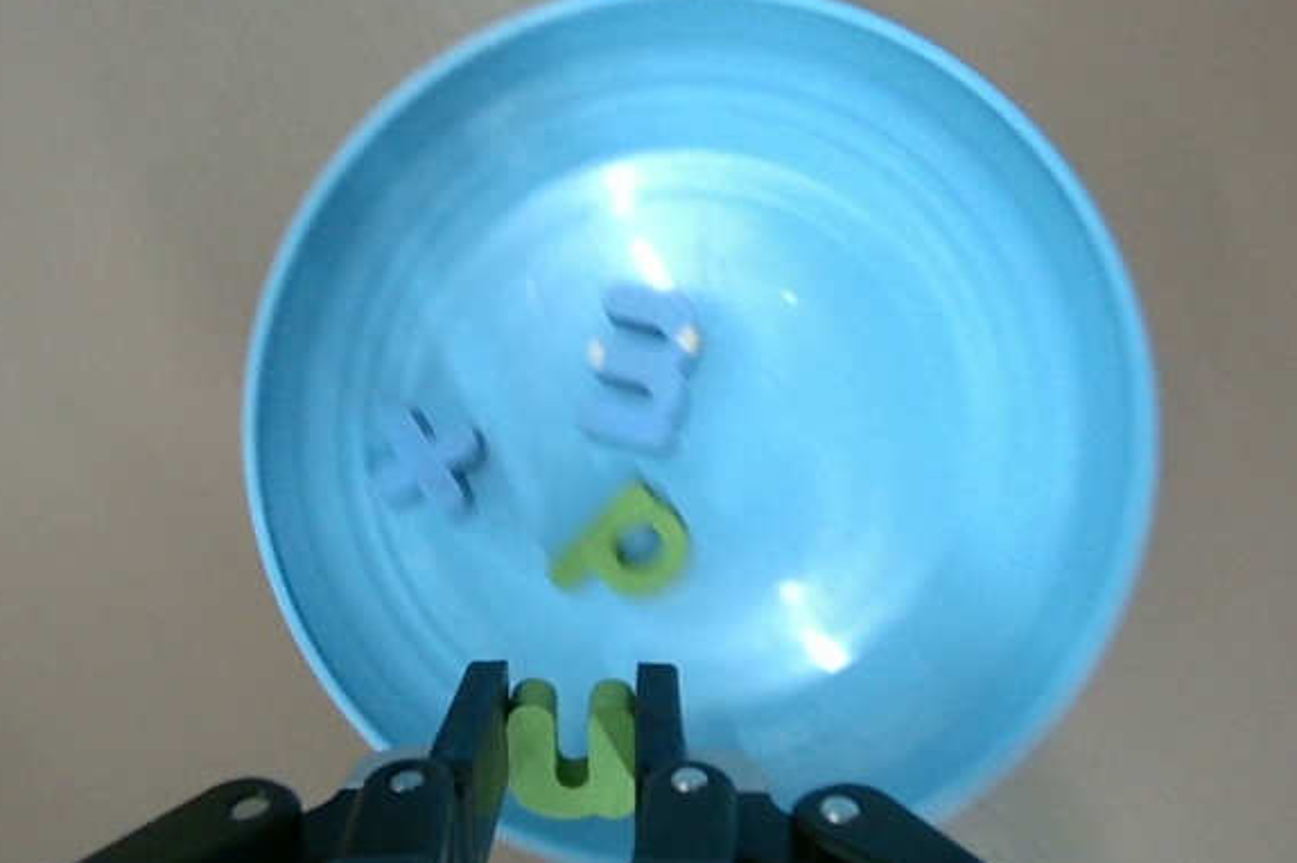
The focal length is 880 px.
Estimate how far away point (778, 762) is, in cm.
21.0
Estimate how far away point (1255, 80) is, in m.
0.202
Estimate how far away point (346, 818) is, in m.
0.116
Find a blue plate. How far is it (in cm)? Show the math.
Position in the image: (904, 475)
Edge pixels: (257, 321), (1155, 445)
Span in pixels = √((1155 − 257)² + (445 − 321)²) = 907 px
True span ≈ 19.7 cm
Distance = focal length × true span / span in pixels = 880 × 19.7 / 907 = 19.1 cm
